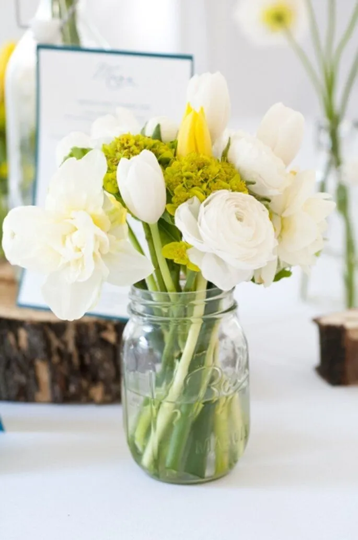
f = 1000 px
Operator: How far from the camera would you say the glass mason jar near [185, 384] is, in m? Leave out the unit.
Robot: 0.651
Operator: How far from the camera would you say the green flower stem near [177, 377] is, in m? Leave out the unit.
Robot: 0.649
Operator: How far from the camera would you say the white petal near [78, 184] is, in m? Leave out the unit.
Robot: 0.575
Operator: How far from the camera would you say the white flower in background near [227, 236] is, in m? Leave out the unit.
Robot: 0.566
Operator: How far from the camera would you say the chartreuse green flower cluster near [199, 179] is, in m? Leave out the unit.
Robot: 0.589
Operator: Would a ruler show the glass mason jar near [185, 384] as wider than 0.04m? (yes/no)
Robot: Yes
